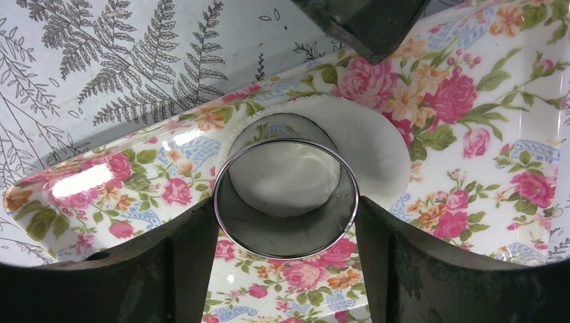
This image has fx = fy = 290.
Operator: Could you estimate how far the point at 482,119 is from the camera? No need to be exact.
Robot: 158 millimetres
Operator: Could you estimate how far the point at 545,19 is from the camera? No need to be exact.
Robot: 127 millimetres
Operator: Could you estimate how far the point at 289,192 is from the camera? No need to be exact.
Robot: 163 millimetres
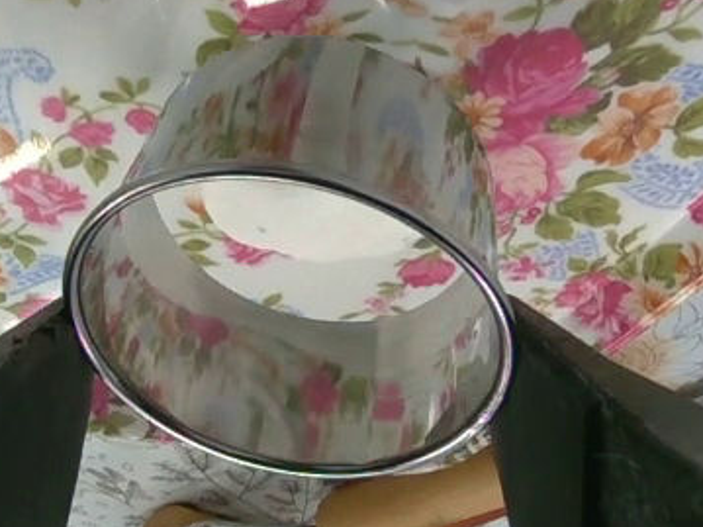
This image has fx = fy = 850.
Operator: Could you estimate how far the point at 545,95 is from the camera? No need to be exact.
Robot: 187 millimetres
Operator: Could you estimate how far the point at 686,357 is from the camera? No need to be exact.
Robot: 306 millimetres
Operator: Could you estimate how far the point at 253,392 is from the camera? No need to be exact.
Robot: 159 millimetres
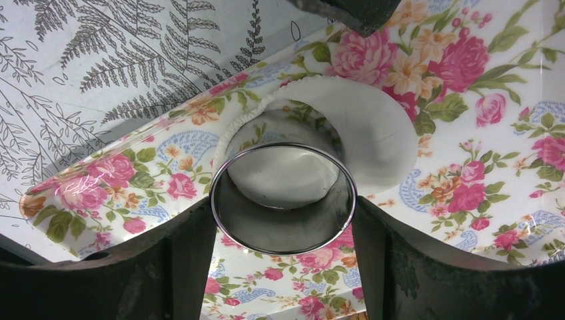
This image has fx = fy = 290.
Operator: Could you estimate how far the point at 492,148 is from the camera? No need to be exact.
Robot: 163 millimetres
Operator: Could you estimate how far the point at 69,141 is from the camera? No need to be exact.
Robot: 157 millimetres
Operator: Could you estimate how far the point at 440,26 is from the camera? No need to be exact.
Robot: 125 millimetres
